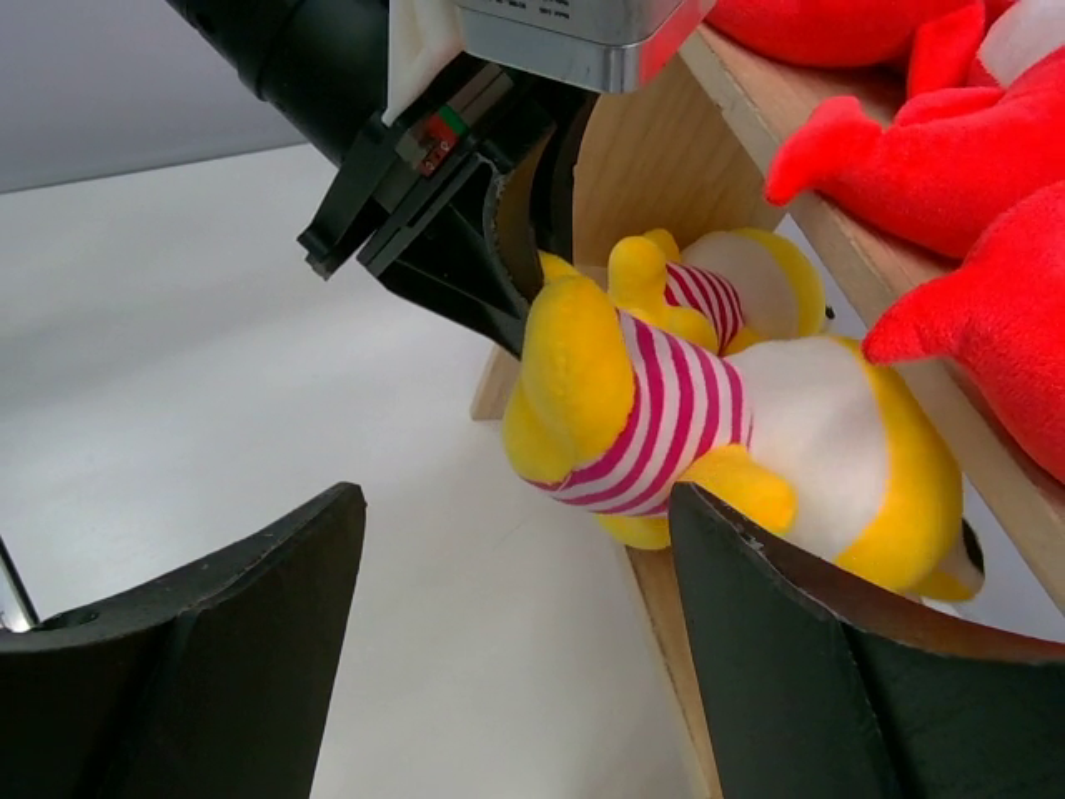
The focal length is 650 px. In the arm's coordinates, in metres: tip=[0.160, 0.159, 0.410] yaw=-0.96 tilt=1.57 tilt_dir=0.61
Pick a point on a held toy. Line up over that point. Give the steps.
Held toy: pixel (666, 416)
Where the gripper would land: (349, 792)
Gap right in the picture ≈ 0.052 m
Gap up in the picture ≈ 0.046 m
Picture right, in the arm's axes = (cos(yaw), sin(yaw)) = (cos(-0.96), sin(-0.96)) = (0.574, -0.819)
Picture up, in the arm's axes = (-sin(yaw), cos(yaw)) = (0.819, 0.574)
Move = gap right × picture right + gap up × picture up = 0.052 × (0.574, -0.819) + 0.046 × (0.819, 0.574) = (0.068, -0.016) m
Target = tip + move = (0.160, 0.159) + (0.068, -0.016) = (0.228, 0.143) m
Length of the move = √(0.068² + (-0.016)²) = 0.070 m
Lined up already (within 0.02 m)? 0.070 ≥ 0.02, so no
